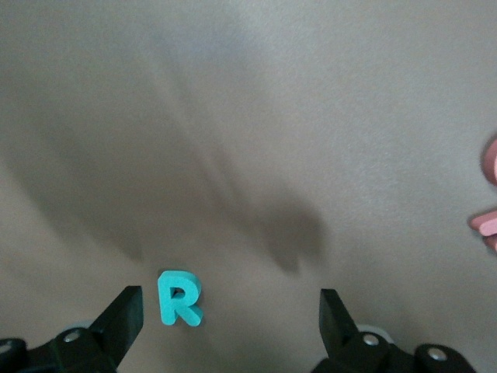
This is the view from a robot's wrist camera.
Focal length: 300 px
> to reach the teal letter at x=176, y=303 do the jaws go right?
No.
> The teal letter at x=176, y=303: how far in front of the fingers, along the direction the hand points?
1.6 centimeters.
